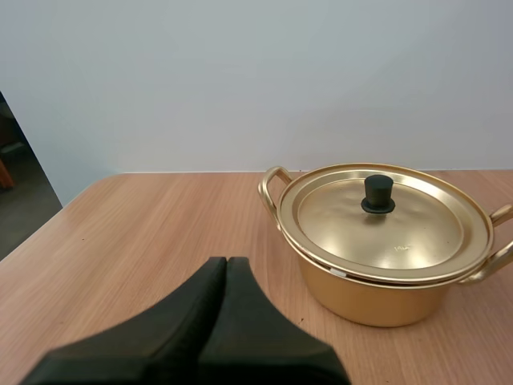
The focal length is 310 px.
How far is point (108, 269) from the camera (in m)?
0.332
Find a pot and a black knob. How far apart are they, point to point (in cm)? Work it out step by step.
Pot: at (383, 237), depth ≈ 23.2 cm
Black knob: at (378, 202), depth ≈ 25.5 cm
Difference across the image ≈ 2.5 cm
Depth difference = 25.5 - 23.2 = 2.3 cm
Distance = √(difference across the image² + depth difference²) = √(2.5² + 2.3²) = 3.4 cm
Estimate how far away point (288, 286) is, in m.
0.295
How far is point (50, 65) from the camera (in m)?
0.446
